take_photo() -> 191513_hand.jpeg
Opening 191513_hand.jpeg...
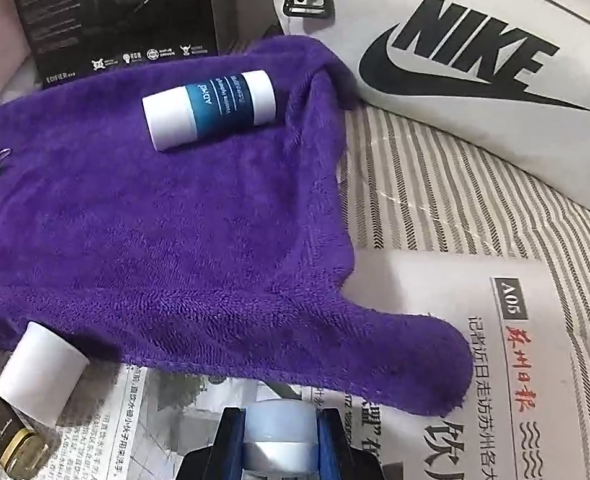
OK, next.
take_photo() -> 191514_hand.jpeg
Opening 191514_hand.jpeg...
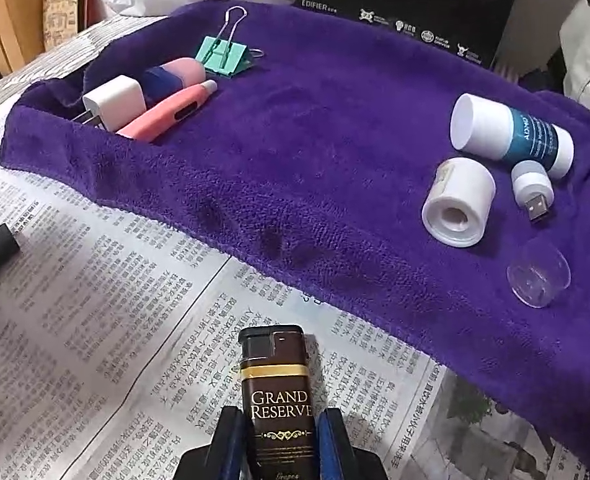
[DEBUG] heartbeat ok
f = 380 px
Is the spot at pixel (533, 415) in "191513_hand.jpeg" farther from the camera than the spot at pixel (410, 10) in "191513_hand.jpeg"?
no

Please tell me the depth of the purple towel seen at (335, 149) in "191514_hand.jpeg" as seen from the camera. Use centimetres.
Close to 20.2 cm.

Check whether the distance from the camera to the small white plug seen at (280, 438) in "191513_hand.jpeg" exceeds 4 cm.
yes

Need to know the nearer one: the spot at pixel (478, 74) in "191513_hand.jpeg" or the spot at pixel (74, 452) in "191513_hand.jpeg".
The spot at pixel (74, 452) in "191513_hand.jpeg" sits closer.

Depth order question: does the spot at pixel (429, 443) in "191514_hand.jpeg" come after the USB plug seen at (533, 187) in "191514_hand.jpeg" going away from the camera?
no

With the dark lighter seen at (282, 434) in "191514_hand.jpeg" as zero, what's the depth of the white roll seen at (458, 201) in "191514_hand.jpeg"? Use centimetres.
That's about 4.2 cm.

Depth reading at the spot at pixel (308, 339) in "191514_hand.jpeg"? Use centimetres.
I'd say 13.7 cm.

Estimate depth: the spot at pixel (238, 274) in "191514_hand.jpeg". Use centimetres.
Approximately 15.3 cm.

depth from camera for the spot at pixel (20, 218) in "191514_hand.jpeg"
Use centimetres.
17.0 cm or so.

